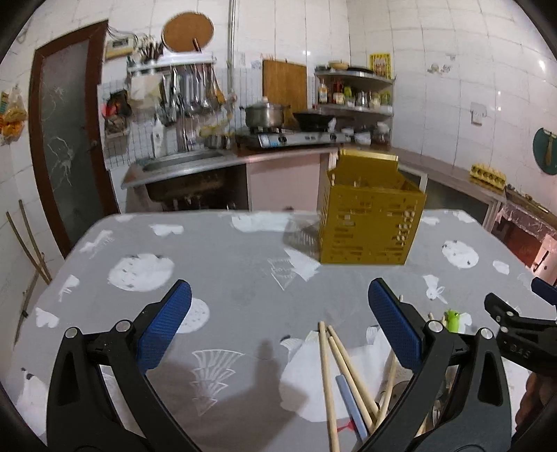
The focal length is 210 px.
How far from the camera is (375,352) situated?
0.611 ft

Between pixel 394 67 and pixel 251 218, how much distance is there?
205.8 centimetres

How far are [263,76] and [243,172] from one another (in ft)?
3.062

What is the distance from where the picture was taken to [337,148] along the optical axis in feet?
4.399

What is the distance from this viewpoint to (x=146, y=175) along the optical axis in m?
0.827

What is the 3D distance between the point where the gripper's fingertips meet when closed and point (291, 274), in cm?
18.2

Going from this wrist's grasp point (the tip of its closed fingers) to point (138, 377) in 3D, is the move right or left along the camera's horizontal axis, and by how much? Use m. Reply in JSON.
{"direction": "left", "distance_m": 0.040}

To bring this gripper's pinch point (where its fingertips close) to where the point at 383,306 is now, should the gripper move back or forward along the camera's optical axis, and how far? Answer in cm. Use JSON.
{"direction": "back", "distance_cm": 4.3}

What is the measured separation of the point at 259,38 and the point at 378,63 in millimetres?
1165

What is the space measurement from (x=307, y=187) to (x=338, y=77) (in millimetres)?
1147

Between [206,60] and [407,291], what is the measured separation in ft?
5.174

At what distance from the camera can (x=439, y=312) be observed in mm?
219

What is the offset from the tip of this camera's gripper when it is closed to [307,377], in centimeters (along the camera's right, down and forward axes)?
(2.9, 11.8, 3.9)

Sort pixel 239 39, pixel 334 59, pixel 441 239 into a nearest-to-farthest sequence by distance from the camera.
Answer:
pixel 441 239 < pixel 239 39 < pixel 334 59

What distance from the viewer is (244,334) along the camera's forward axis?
0.710 feet

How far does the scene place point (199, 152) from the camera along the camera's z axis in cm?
120.2

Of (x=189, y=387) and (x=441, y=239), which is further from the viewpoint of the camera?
(x=441, y=239)

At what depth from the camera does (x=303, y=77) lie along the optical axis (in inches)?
61.56

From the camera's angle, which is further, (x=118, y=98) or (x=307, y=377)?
(x=118, y=98)

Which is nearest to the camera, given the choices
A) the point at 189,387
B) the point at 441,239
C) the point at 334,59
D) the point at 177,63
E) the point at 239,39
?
the point at 189,387

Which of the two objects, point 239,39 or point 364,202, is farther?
point 239,39

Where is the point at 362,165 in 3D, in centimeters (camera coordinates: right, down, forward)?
(13.6, -9.2, 32.4)

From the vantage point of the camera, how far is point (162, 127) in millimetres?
1136

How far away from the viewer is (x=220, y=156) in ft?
3.529

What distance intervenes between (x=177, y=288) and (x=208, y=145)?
1447 mm

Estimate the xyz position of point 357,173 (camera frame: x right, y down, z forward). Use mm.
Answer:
(130, -79, 331)

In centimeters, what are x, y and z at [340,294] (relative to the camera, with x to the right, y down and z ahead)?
(8.4, 9.8, 27.0)
